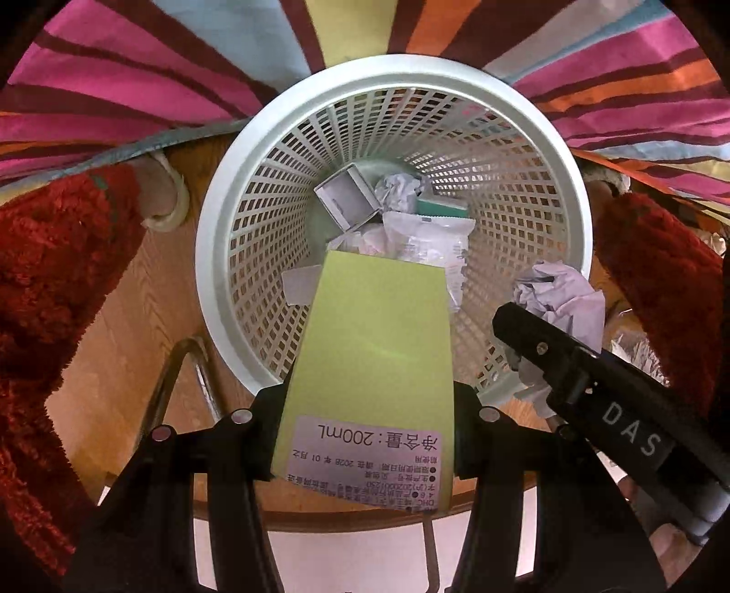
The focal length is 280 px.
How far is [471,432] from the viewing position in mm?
74

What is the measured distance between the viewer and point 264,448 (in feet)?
0.225

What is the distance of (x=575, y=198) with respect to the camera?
11.3 centimetres

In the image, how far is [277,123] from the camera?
0.112 m

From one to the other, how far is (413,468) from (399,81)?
0.161 meters

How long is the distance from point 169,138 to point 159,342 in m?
0.408

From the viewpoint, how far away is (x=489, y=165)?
0.175m

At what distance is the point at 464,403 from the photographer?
8.4cm

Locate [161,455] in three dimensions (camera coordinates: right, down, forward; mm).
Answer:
(-56, 44, 54)

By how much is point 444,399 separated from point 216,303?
13.0 centimetres

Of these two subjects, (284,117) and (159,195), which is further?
(159,195)

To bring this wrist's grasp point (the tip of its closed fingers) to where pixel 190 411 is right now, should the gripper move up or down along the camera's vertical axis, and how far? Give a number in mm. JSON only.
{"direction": "down", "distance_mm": 222}

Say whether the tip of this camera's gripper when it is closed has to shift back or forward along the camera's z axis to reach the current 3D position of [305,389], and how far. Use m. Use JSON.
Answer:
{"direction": "back", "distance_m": 0.053}

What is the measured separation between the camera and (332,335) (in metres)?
0.090

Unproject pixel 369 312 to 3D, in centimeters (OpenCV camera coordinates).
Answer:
(0.2, 0.4, 9.6)

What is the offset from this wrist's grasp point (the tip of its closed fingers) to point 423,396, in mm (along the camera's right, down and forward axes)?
(17, -7, -53)

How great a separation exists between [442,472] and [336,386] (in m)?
0.039

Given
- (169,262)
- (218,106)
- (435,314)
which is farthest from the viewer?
(169,262)

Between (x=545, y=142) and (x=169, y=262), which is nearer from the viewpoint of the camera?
(x=545, y=142)

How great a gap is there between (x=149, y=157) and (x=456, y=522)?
1227 mm

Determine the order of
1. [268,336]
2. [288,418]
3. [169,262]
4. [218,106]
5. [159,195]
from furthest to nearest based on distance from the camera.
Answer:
[169,262] > [159,195] > [268,336] > [218,106] > [288,418]

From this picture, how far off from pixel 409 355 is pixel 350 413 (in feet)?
0.085

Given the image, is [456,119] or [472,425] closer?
[472,425]

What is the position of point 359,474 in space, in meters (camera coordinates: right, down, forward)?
(-0.001, 0.045, 0.063)

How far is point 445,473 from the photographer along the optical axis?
0.206 feet

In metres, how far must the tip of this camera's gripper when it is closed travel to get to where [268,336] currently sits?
0.098

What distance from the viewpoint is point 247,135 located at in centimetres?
11.2
